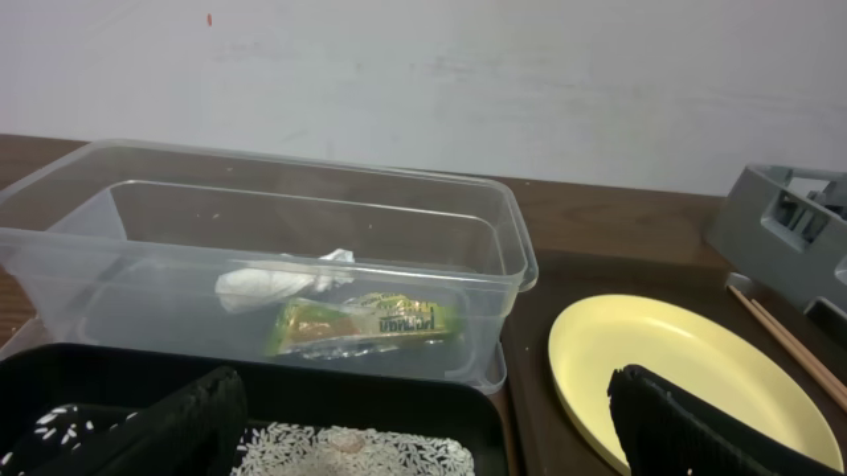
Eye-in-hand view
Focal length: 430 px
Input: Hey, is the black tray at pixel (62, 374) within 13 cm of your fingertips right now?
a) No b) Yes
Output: a
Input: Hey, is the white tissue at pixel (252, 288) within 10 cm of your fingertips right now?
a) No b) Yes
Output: a
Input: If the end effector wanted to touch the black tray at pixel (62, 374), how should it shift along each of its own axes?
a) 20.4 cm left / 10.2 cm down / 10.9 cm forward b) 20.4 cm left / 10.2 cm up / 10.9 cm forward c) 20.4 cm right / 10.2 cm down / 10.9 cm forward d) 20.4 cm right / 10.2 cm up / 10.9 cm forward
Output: a
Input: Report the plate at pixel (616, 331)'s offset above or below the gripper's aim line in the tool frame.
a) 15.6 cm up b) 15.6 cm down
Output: b
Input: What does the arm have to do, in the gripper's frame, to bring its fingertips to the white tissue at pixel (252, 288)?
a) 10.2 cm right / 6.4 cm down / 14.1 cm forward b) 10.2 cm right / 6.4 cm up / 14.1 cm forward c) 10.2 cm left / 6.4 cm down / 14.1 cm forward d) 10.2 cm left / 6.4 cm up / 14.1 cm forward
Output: c
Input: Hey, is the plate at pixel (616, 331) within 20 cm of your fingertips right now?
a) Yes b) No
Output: b
